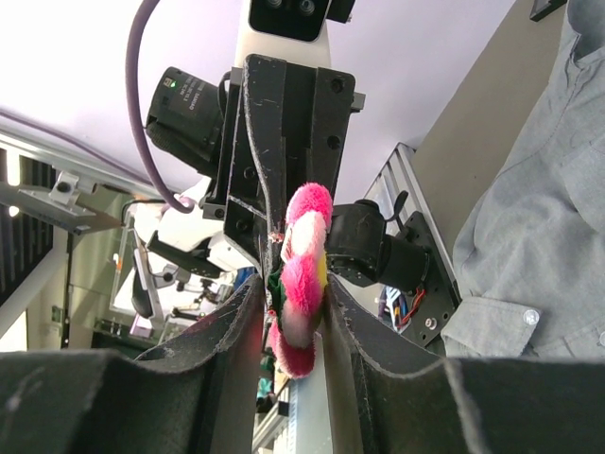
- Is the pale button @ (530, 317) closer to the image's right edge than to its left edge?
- yes
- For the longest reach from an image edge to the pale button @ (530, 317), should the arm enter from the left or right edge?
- left
